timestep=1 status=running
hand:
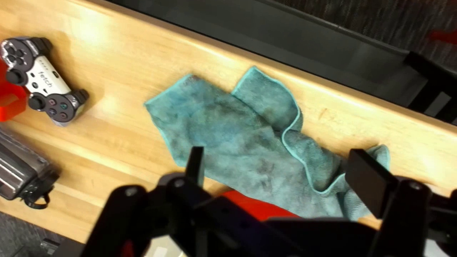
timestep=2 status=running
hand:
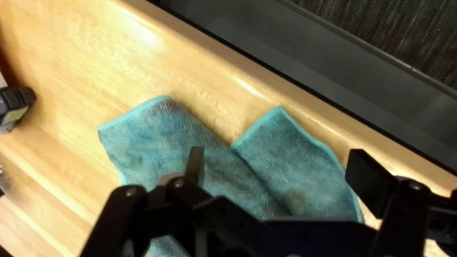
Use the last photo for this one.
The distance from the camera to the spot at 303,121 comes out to one hundred seventy-five millimetres.
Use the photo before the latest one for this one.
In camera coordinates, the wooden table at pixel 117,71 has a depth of three hundred ninety-six millimetres.
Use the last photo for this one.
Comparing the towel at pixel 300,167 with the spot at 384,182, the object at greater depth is the towel at pixel 300,167.
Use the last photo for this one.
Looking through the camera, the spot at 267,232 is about seventy-seven millimetres away.
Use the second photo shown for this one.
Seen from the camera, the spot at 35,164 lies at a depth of three hundred fifty-one millimetres.
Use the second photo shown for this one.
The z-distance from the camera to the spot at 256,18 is one thousand ninety-eight millimetres.
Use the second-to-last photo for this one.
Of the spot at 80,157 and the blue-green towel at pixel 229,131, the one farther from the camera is the spot at 80,157.
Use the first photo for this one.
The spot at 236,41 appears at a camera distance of one thousand two hundred eighty-two millimetres.
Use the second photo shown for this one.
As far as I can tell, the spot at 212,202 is ninety-three millimetres from the camera.
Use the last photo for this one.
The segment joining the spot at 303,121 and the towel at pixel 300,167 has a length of thirty-three millimetres.
